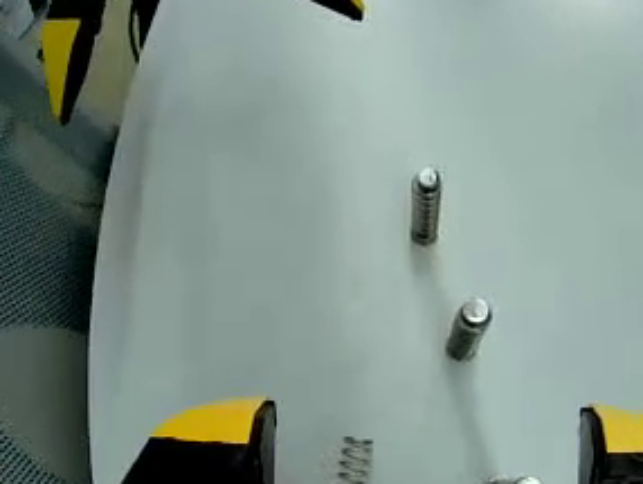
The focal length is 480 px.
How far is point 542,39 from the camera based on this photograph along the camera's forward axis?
1.184ft

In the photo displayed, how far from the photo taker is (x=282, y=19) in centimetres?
41.1

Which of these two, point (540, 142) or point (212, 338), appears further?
point (540, 142)

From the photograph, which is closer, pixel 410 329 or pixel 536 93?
pixel 410 329

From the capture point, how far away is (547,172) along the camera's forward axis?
29.4 cm

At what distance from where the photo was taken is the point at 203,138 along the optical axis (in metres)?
0.34

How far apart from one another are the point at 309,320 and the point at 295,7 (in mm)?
306

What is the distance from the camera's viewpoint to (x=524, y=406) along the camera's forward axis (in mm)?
226

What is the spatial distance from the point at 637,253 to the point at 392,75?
227 millimetres

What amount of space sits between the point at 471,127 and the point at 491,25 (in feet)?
0.44

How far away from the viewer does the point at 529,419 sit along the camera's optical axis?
22.2 cm

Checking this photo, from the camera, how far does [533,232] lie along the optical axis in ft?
0.90

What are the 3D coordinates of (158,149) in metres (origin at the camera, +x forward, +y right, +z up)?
(0.346, -0.127, 0.066)

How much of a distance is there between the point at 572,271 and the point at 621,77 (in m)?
0.20

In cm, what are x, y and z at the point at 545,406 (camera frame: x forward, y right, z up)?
(22.3, 11.4, -9.1)

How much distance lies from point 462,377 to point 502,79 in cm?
23.5

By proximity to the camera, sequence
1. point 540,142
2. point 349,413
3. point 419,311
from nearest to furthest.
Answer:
point 349,413 → point 419,311 → point 540,142

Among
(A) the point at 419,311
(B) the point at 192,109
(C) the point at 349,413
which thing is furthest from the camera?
(B) the point at 192,109

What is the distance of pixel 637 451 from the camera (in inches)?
2.90

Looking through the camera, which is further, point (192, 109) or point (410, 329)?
point (192, 109)

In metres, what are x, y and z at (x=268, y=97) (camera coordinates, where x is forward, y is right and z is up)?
(0.358, -0.043, 0.110)

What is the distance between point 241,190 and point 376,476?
0.20 meters

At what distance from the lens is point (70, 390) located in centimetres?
28.3
